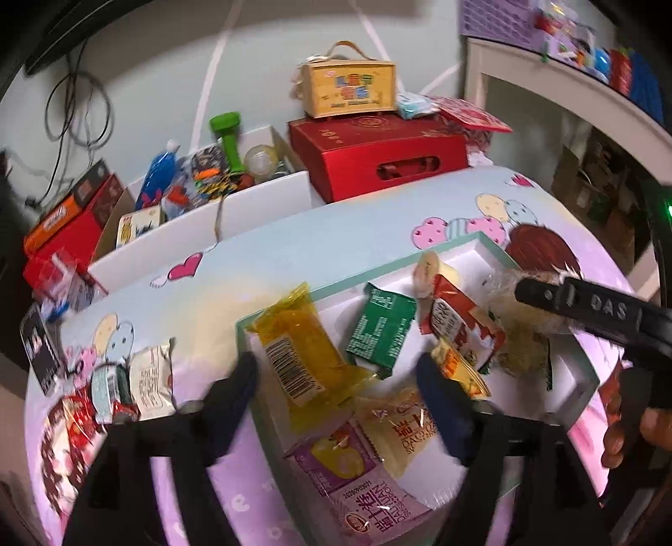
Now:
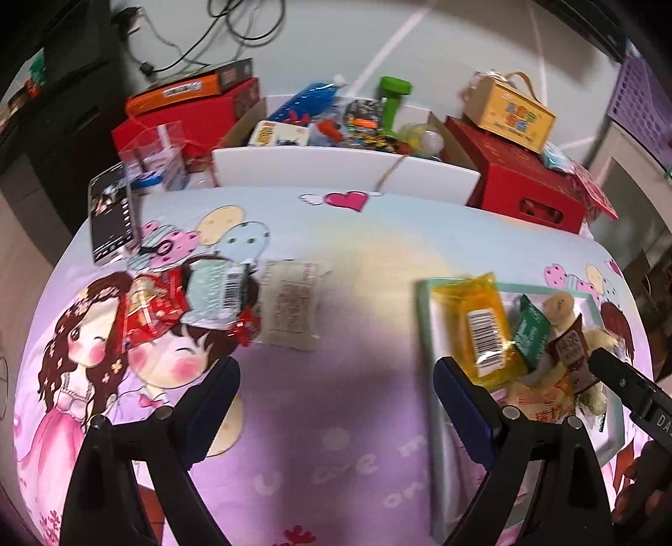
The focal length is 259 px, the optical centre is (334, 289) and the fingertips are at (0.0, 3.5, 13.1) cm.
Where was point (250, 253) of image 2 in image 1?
[125, 351]
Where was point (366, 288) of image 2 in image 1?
[203, 348]
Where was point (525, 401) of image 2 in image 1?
[374, 416]
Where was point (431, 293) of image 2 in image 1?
[246, 334]
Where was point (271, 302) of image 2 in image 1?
[137, 389]
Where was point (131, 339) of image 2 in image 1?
[76, 445]
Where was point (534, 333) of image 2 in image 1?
[383, 325]
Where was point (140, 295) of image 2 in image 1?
[68, 413]
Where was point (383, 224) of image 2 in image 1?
[213, 277]
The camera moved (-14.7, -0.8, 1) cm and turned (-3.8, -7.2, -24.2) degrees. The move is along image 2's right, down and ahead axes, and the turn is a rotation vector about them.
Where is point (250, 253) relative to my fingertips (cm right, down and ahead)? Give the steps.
Same point in image 1: (125, 351)
Lens distortion: too large to triangulate
Estimated depth ≈ 25.9 cm
Right of the camera ≈ -8.9 cm
Down from the camera ≈ -3.7 cm
From the fingertips = (right, down, depth) − fingertips = (-8.9, -3.7, 25.9) − (0.0, 3.5, 13.1) = (-8.9, -7.2, 12.8) cm
If I closed now, would that point be between the fingertips? no
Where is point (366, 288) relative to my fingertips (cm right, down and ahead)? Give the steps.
Same point in image 1: (203, 348)
Lens distortion: too large to triangulate
Estimated depth ≈ 24.6 cm
Right of the camera = (x − centre x) × depth / focal length = (366 − 334) × 24.6 / 259 = 3.0 cm
Down from the camera = (y − centre y) × depth / focal length = (288 − 289) × 24.6 / 259 = -0.1 cm
From the fingertips = (right, down, depth) − fingertips = (3.0, -0.1, 24.6) − (0.0, 3.5, 13.1) = (3.0, -3.6, 11.5) cm
If I closed now, would that point be between the fingertips? no
